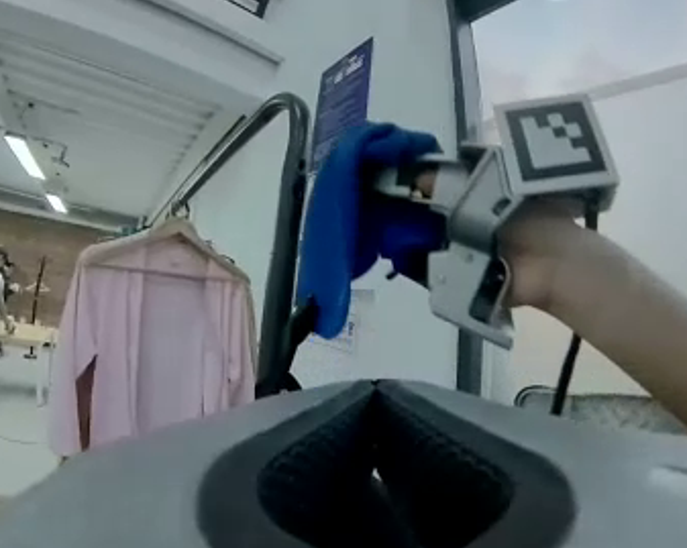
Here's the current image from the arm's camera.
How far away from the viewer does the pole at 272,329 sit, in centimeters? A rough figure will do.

25 cm

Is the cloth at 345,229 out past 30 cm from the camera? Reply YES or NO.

NO

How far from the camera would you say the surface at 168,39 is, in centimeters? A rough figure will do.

122 cm

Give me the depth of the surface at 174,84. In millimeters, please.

1411 mm

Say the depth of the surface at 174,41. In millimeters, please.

1241 mm

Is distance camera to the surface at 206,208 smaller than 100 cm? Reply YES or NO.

NO

